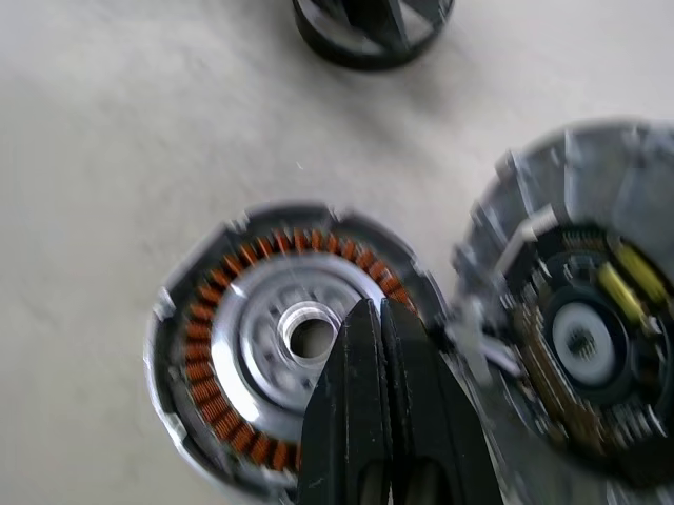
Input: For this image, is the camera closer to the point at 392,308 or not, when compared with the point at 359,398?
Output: nope
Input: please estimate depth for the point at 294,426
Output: 114 millimeters
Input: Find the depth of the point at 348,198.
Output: 178 millimeters
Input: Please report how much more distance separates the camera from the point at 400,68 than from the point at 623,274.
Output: 136 millimeters
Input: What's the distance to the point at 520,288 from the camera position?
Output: 108 millimeters
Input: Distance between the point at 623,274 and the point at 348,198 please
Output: 110 millimeters
